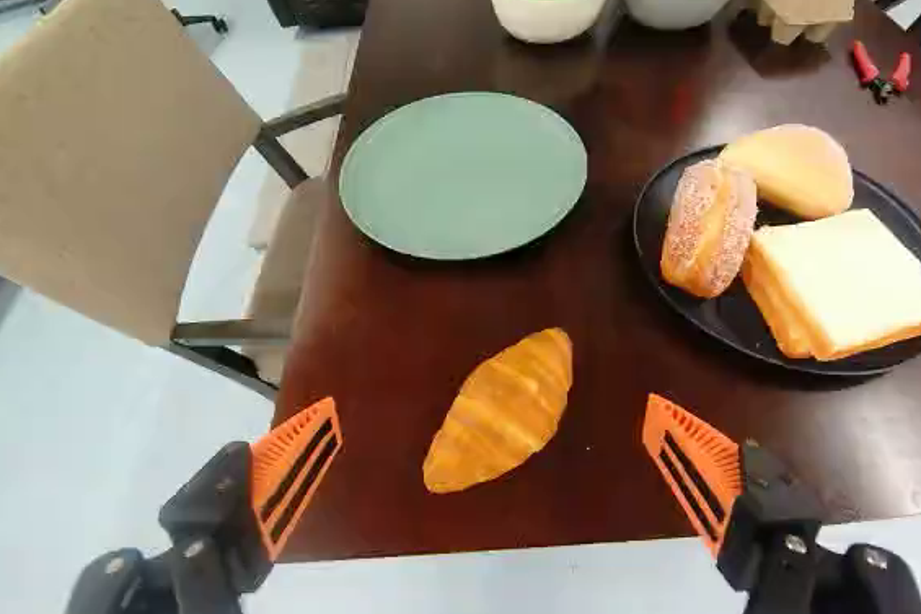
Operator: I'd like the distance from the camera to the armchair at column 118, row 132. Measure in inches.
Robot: 17.8
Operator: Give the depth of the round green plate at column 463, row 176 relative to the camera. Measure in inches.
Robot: 16.3
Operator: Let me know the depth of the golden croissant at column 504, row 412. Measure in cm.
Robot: 24.7
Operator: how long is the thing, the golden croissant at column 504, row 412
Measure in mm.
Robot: 116
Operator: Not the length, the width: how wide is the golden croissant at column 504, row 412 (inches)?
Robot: 2.6
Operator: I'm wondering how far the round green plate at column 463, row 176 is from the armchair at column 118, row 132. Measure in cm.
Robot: 42.5
